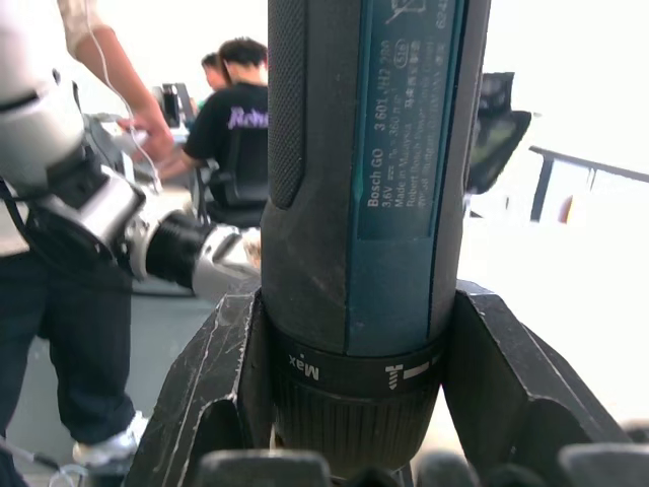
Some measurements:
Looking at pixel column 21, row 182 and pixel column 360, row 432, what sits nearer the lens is pixel column 360, row 432.
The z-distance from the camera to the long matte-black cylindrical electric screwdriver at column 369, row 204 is 62 millimeters.
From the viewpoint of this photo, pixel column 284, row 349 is 77 millimeters away.
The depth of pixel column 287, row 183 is 67 millimeters.
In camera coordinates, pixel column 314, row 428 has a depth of 81 millimeters.
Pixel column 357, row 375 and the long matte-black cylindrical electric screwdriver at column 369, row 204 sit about 32 millimeters from each other.
